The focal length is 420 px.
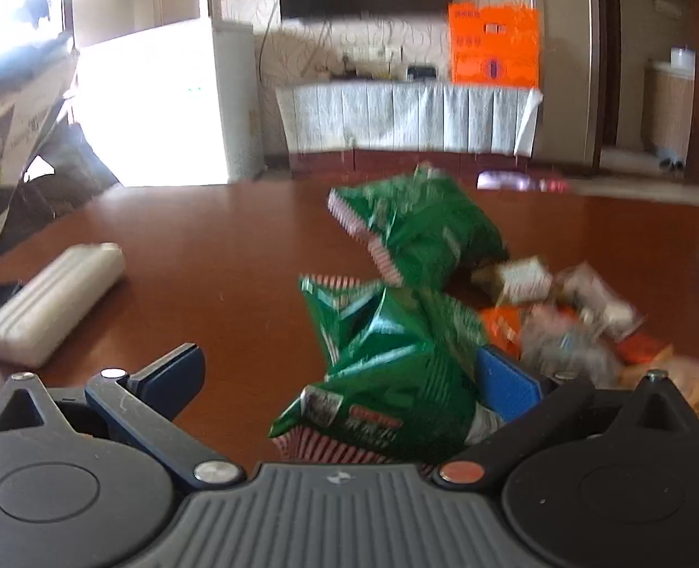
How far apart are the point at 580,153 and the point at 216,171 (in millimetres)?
2051

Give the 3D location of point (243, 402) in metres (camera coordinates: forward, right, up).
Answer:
(0.261, -0.070, -0.080)

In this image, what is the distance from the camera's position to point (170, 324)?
0.337 meters

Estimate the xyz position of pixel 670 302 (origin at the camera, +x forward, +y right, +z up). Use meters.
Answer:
(0.322, 0.322, -0.026)

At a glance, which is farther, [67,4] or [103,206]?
[67,4]

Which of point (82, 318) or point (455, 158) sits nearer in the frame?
point (82, 318)

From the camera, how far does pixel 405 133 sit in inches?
73.53

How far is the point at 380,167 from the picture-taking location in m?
2.001

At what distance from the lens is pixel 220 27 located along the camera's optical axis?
1597mm

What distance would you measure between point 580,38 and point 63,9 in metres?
2.886

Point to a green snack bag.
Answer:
(386, 376)

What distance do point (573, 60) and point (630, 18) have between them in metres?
1.573

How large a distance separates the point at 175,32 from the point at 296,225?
5.504 ft

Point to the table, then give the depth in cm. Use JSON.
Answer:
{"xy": [208, 259], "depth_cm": 44.2}

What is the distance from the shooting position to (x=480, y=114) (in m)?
1.727

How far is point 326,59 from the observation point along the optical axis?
2.108m

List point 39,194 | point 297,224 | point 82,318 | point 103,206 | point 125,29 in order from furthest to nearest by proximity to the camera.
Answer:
point 125,29, point 39,194, point 103,206, point 297,224, point 82,318

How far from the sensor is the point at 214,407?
257 mm

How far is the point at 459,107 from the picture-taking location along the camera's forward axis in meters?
1.730
